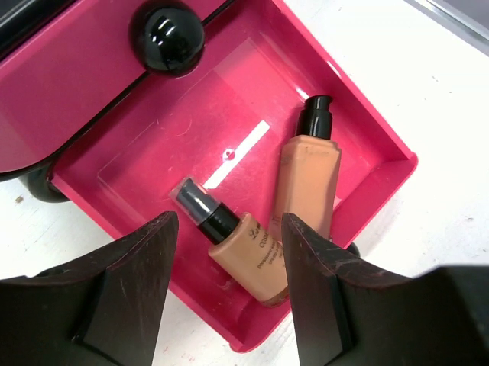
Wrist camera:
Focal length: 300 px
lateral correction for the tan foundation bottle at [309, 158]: Right
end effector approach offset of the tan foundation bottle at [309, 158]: 0.050 metres
